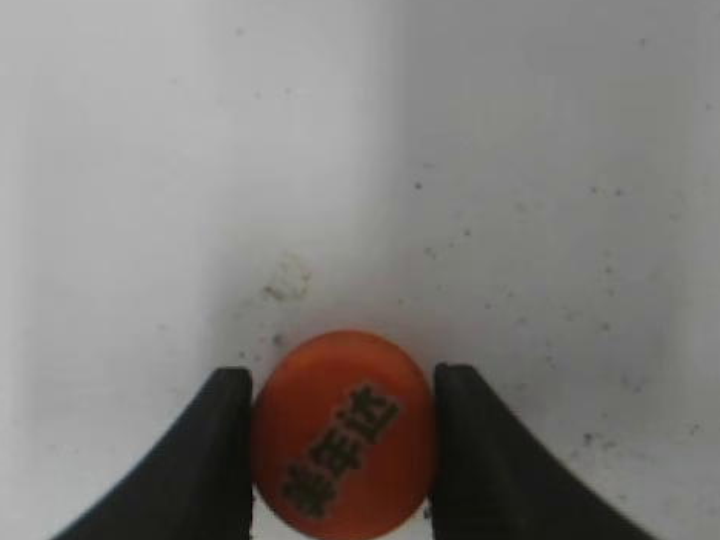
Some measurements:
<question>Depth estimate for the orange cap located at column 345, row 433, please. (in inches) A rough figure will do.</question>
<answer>4 in</answer>
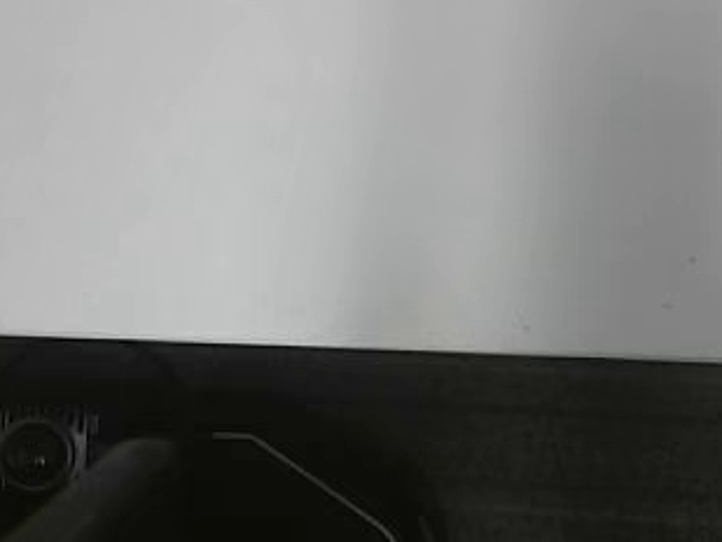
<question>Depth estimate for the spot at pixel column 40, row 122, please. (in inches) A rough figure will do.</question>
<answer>11 in</answer>
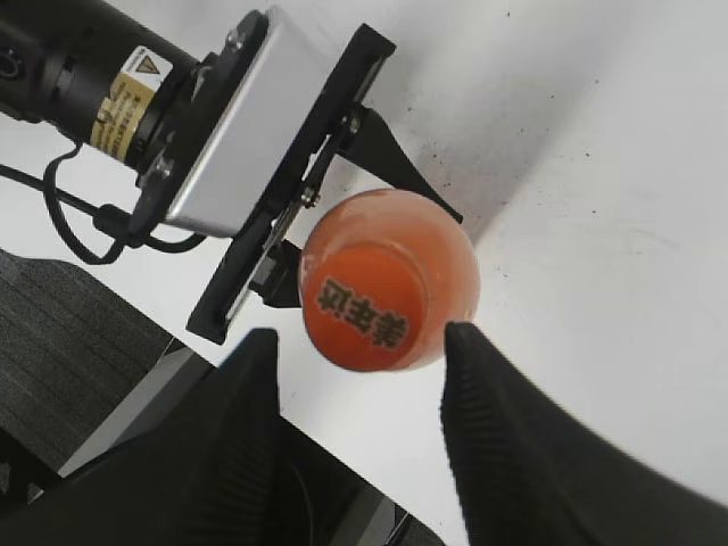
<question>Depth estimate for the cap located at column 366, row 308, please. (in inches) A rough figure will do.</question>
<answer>5 in</answer>
